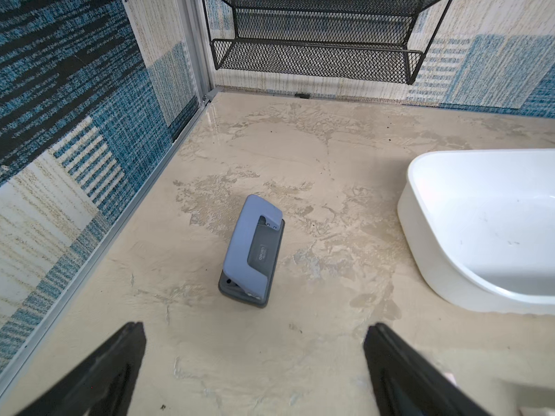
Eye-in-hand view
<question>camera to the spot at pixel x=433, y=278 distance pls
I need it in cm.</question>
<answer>That's 24.3 cm.</answer>
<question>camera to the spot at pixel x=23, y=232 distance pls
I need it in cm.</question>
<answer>That's 24.4 cm.</answer>
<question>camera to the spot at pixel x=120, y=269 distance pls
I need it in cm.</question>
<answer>That's 26.5 cm.</answer>
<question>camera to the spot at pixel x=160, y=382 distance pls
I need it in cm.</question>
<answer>That's 20.5 cm.</answer>
